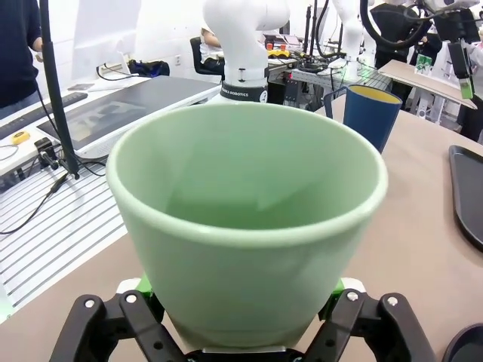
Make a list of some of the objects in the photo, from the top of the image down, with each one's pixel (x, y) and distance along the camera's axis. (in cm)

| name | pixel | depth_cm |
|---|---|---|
| black office chair | [195, 42] | 220.9 |
| black bag | [152, 69] | 233.0 |
| blue mug | [372, 112] | 30.5 |
| black keyboard | [19, 124] | 73.1 |
| yellow tape measure | [19, 137] | 62.3 |
| dark gray tray | [466, 166] | 41.6 |

